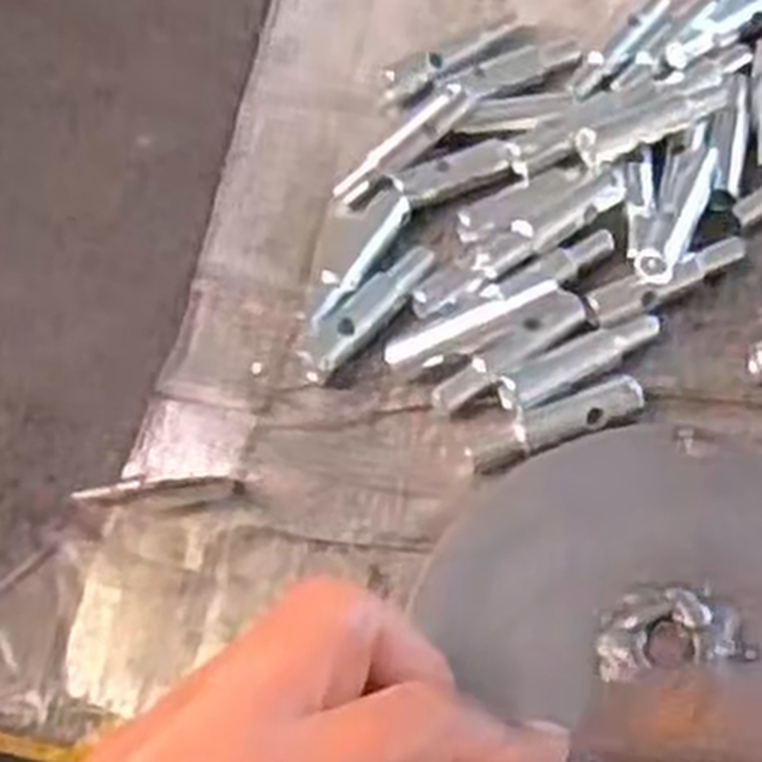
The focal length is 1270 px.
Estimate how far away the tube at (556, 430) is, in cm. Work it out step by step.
Edges: (467, 458), (643, 390)
Actual span ≈ 5.1 cm
Span in the image = √((643 − 467)² + (458 − 390)²) = 189 px
Distance from the camera = focal length × actual span ÷ span in the image = 1270 × 5.1 ÷ 189 = 34.3 cm
